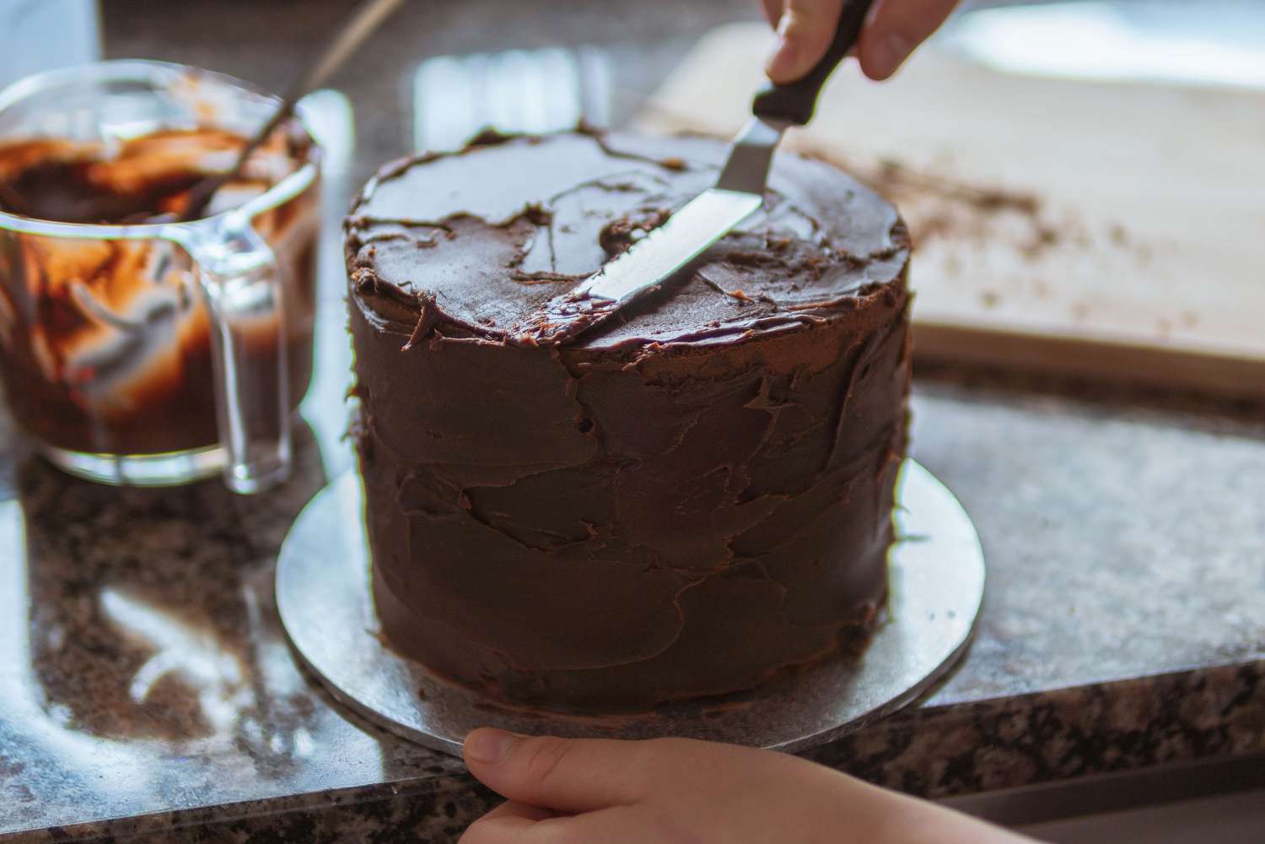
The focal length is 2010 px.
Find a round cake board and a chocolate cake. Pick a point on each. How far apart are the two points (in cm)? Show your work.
Round cake board: at (733, 719), depth ≈ 60.0 cm
Chocolate cake: at (625, 420), depth ≈ 55.3 cm
Gap across the image ≈ 9.4 cm
Depth gap = 60.0 − 55.3 = 4.7 cm
Distance = √(gap across the image² + depth gap²) = √(9.4² + 4.7²) = 10.5 cm
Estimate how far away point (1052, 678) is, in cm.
63.0
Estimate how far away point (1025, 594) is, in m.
0.672
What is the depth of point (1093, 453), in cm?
75.6
